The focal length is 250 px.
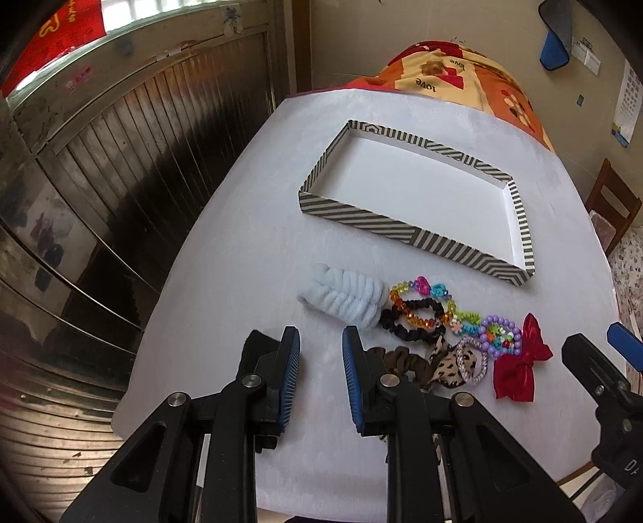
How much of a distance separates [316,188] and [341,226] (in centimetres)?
6.8

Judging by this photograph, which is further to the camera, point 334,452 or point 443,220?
point 443,220

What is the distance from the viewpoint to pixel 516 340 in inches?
8.57

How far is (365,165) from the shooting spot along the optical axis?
369 millimetres

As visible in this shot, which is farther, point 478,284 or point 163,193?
point 163,193

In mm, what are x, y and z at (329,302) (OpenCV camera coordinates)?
(8, 29, 224)

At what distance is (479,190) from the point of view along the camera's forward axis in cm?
35.6

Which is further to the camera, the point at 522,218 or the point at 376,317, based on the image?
the point at 522,218

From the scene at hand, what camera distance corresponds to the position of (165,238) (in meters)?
0.38

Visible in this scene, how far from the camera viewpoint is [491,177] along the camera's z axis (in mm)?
362

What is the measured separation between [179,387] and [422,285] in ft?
0.94

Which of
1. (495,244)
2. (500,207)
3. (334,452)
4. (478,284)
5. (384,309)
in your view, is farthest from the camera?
(500,207)

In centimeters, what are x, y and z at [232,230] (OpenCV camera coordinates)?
(-11.5, -5.1, 30.3)

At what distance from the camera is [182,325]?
9.47 inches

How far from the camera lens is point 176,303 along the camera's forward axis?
252 mm

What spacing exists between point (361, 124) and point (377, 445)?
1.547 feet

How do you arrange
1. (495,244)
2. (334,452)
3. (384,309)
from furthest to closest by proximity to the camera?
(495,244), (384,309), (334,452)

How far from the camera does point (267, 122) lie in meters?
0.44

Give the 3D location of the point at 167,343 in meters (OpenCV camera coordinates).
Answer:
(-0.172, 0.081, 0.229)

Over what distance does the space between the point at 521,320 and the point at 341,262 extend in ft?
0.83

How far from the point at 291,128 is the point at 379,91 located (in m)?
0.22

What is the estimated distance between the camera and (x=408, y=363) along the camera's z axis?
193mm

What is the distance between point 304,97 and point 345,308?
19.70 inches
